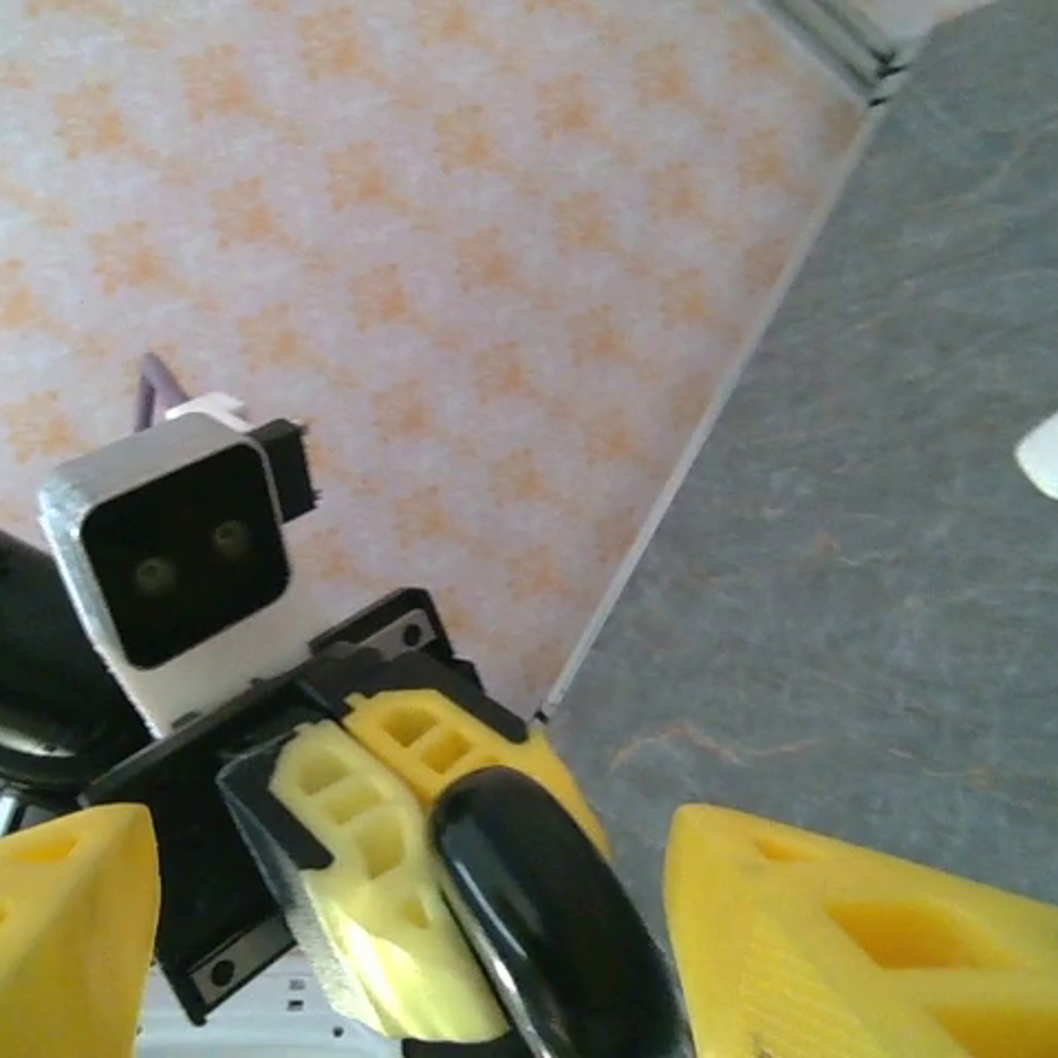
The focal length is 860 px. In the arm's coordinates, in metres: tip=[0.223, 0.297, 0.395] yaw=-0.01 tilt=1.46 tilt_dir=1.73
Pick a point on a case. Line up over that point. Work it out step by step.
Case: pixel (545, 929)
Where the gripper would land: right of the image
Gap right in the image ≈ -0.014 m
Gap up in the image ≈ 0.006 m
Image right, in the arm's axes = (cos(yaw), sin(yaw)) = (cos(-0.01), sin(-0.01)) = (1.000, -0.010)
Image up, in the arm's axes = (-sin(yaw), cos(yaw)) = (0.010, 1.000)
Move = gap right × image right + gap up × image up = -0.014 × (1.000, -0.010) + 0.006 × (0.010, 1.000) = (-0.014, 0.006) m
Goal = tip + move = (0.223, 0.297) + (-0.014, 0.006) = (0.209, 0.303) m
Length of the move = √((-0.014)² + 0.006²) = 0.015 m
Already lined up (within 0.02 m)? 0.015 < 0.02, so yes
